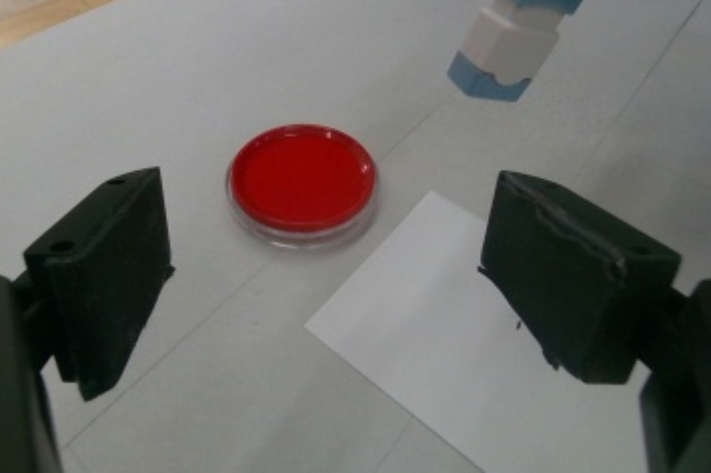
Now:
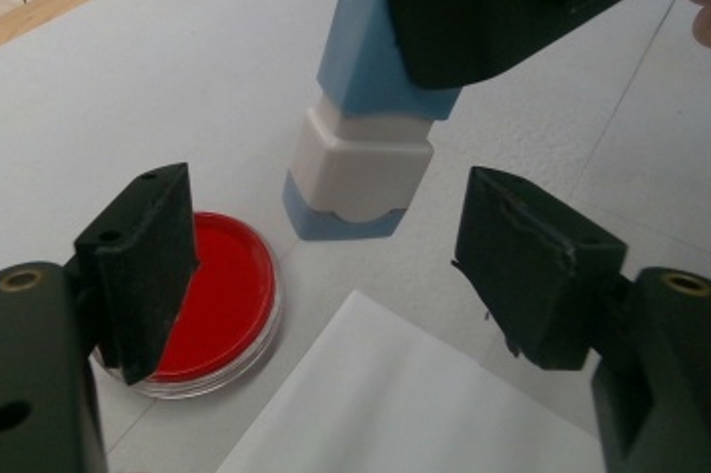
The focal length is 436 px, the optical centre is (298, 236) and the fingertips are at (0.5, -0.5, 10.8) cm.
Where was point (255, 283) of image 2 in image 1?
[357, 176]
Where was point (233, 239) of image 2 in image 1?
[335, 146]
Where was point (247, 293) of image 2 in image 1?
[350, 181]
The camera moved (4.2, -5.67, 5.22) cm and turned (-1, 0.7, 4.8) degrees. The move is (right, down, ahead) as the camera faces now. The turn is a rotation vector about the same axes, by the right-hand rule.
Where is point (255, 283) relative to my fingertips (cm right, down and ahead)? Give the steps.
Match in image 1: (357, 176)
Lens distortion: small
With the camera's turn undone = (357, 176) rotated by (1, -0.7, -4.8) degrees = (346, 164)
Shift in y = 164 − 283 = -119 px
Pixels from centre = 164 − 236 = -72 px
Depth = (focal length × move down − pixels from centre × move ahead) / shift = (436 × (-5.67) − (-72) × 5.22) / (-119) = (-2472.12 − (-375.84)) / (-119) = -2096.28 / (-119) = 17.6 cm
Right of the camera = (x − centre x) × depth / focal length = (255 − 298) × 17.6 / 436 = -1.7 cm
Down from the camera = (y − centre y) × depth / focal length = (283 − 236) × 17.6 / 436 = 1.9 cm
Offset = (right, down, depth) − fingertips = (-1.7, 1.9, 17.6) − (0.5, -0.5, 10.8) = (-2.2, 2.4, 6.8) cm
Would the fingertips close on that exact spot? no
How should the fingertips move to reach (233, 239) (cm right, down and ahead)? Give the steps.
Match in image 1: (335, 146)
Lens distortion: small
With the camera's turn undone = (335, 146) rotated by (1, -0.7, -4.8) degrees = (322, 136)
Shift in y = 136 − 239 = -103 px
Pixels from centre = 136 − 236 = -100 px
Depth = (focal length × move down − pixels from centre × move ahead) / shift = (436 × (-5.67) − (-100) × 5.22) / (-103) = (-2472.12 − (-522)) / (-103) = -1950.12 / (-103) = 18.9 cm
Right of the camera = (x − centre x) × depth / focal length = (233 − 298) × 18.9 / 436 = -2.8 cm
Down from the camera = (y − centre y) × depth / focal length = (239 − 236) × 18.9 / 436 = 0.1 cm
Offset = (right, down, depth) − fingertips = (-2.8, 0.1, 18.9) − (0.5, -0.5, 10.8) = (-3.3, 0.6, 8.1) cm
Would the fingertips close on that exact spot? no
